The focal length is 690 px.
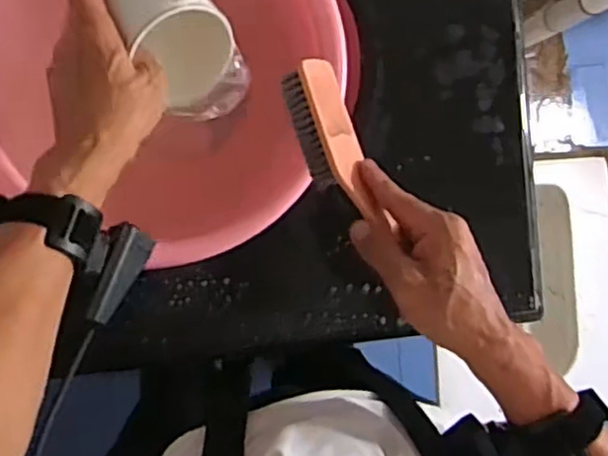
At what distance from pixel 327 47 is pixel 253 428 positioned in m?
0.33

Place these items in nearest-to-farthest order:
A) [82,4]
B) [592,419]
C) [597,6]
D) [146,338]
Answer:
[592,419] → [82,4] → [146,338] → [597,6]

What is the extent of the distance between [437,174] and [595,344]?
102.9cm

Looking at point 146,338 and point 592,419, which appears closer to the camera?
point 592,419

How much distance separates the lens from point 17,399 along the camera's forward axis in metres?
0.39

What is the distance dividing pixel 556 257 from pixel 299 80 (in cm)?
110.6

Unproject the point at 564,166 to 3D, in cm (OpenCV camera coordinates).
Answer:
(55.2, -13.1, 142.5)

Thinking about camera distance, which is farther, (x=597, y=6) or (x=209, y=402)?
(x=597, y=6)

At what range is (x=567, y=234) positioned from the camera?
4.737 ft

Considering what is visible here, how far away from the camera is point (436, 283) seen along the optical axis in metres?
0.45

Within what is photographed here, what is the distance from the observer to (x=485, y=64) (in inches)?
24.17

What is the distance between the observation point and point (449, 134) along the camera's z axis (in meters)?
0.61

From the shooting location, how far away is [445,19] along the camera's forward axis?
23.71 inches

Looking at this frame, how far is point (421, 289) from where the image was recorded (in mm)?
453

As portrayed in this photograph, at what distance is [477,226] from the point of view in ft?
2.05

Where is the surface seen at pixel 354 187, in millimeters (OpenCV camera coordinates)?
(38, -31, 507)

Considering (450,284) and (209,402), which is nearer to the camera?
(450,284)

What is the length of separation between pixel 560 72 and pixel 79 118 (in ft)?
3.97

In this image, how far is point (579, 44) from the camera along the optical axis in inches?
55.15

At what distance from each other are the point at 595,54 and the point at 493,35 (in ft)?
3.06

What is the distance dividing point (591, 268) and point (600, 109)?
341 millimetres

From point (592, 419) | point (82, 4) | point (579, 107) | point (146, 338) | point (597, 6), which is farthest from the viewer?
point (579, 107)

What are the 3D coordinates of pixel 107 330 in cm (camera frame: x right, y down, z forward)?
(-16.1, 8.4, 58.5)
